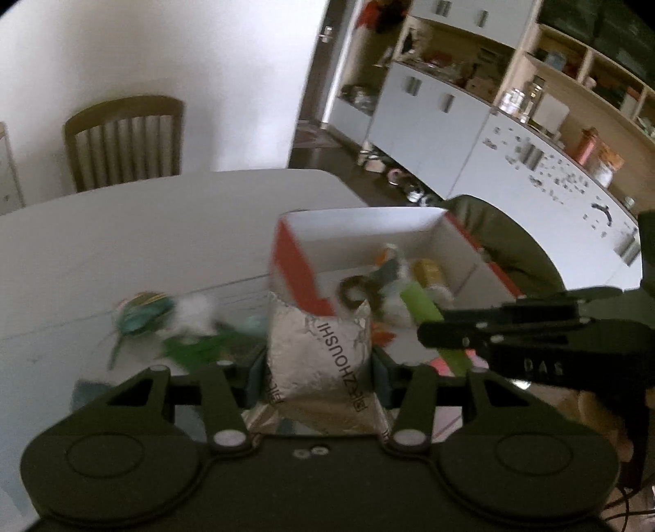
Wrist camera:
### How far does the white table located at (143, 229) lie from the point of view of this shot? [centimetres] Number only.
41.4

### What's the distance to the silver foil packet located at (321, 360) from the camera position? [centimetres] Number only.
13.4

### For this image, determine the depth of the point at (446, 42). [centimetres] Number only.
180.7

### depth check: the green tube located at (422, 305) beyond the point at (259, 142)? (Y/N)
N

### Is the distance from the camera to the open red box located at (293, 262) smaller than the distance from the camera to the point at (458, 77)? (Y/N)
Y

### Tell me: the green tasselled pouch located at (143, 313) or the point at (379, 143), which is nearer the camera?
green tasselled pouch located at (143, 313)

